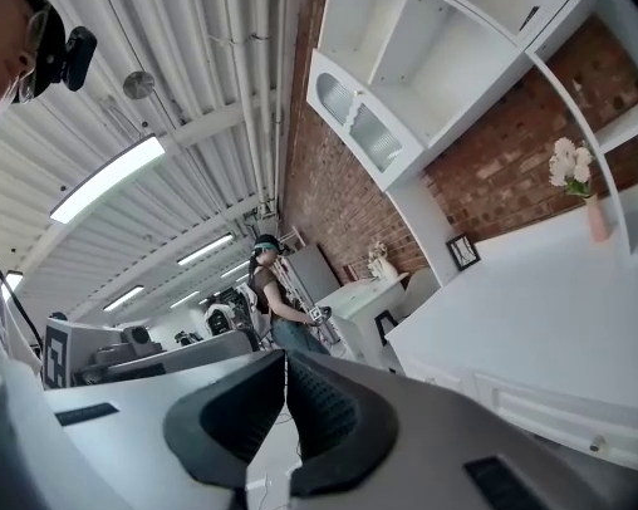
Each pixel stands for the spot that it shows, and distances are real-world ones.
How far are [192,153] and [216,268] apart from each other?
260.4 cm

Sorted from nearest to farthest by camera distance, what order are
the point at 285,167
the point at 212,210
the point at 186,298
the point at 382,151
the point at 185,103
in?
the point at 382,151 → the point at 185,103 → the point at 285,167 → the point at 212,210 → the point at 186,298

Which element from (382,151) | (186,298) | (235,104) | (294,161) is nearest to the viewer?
(382,151)

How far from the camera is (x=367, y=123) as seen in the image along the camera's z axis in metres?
0.69

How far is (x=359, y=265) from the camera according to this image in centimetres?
213.3

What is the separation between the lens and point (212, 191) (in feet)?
8.17

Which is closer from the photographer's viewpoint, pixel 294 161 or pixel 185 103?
pixel 185 103

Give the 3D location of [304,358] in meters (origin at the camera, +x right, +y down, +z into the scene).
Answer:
(-0.006, 0.054, 0.092)

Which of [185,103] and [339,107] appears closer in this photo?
[339,107]

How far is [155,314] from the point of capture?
3.15 meters

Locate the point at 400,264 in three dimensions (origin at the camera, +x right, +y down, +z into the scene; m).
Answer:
(0.651, 0.073, 1.497)

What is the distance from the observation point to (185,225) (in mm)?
2801

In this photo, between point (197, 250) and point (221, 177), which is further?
point (197, 250)

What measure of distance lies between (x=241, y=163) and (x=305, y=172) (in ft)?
3.40

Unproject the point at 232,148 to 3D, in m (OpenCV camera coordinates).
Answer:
(-1.037, -1.348, 2.048)

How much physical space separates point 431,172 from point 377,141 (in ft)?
1.24

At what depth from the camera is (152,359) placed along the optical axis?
0.259 ft

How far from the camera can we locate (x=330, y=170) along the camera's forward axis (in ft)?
5.44

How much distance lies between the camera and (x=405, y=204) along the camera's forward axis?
32.54 inches

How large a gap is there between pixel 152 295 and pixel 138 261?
97.7 cm

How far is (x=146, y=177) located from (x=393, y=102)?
2.37 m

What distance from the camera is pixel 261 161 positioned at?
217.2 cm

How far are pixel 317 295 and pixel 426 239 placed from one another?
2.13 metres
